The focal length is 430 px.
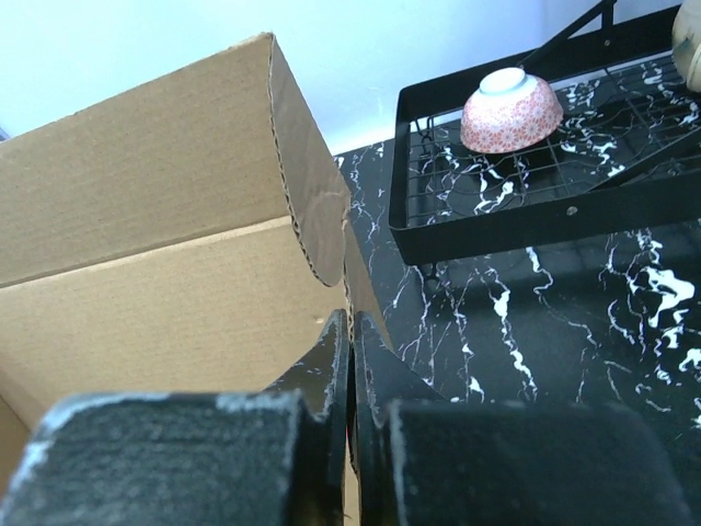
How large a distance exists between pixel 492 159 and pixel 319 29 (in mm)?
287

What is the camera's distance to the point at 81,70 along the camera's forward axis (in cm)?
63.0

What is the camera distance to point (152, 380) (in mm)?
217

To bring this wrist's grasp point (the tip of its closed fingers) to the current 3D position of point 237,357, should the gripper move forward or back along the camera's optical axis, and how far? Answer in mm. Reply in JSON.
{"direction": "forward", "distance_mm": 50}

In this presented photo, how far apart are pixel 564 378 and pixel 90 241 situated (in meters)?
0.310

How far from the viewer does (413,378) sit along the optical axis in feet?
0.293

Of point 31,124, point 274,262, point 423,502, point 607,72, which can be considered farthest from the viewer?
point 31,124

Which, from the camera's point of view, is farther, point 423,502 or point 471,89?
point 471,89

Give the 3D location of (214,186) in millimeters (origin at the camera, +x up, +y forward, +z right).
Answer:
(31, 162, -53)

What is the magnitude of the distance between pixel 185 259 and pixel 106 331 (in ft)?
0.219

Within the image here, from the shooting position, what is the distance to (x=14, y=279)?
207 mm

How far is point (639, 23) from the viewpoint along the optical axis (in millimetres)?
478

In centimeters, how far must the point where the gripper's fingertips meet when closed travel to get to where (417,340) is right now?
24.2

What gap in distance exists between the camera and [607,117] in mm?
495

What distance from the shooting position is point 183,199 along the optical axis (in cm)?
16.6

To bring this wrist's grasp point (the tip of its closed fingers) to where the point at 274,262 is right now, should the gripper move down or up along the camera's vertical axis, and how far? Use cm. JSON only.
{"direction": "up", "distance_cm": 2.2}

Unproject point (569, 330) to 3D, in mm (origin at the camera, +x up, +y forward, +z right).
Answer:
(-49, 335, 168)

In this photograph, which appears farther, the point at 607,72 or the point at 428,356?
the point at 607,72

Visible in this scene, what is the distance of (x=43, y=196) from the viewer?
17.2 centimetres

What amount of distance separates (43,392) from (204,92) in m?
0.205

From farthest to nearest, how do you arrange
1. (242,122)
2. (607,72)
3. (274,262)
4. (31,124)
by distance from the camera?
(31,124), (607,72), (274,262), (242,122)

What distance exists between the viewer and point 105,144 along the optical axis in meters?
0.155

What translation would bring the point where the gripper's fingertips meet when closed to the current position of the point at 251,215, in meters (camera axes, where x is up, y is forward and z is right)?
(0.040, 0.019, -0.039)

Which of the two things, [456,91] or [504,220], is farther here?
[456,91]

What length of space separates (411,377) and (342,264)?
6.2cm

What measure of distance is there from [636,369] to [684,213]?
135mm

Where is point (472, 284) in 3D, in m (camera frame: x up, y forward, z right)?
(-0.016, 0.401, 0.110)
